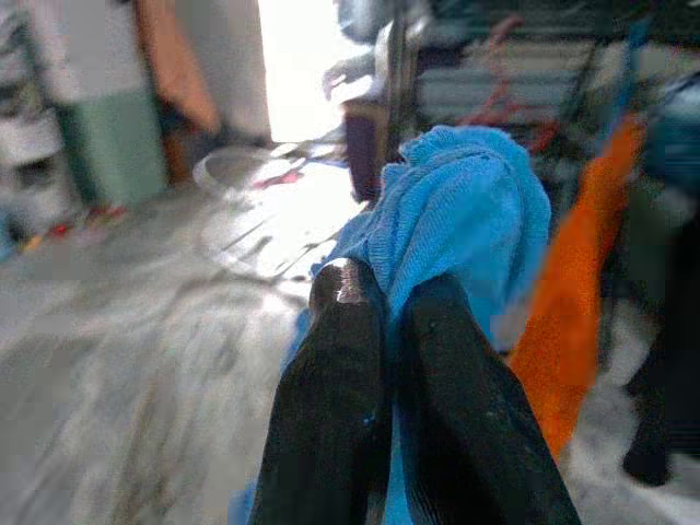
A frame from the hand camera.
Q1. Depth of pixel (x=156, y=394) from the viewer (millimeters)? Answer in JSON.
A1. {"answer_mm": 1045}

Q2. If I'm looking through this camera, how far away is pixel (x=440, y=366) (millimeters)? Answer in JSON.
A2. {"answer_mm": 63}

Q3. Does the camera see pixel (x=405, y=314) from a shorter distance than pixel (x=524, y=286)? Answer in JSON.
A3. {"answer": true}

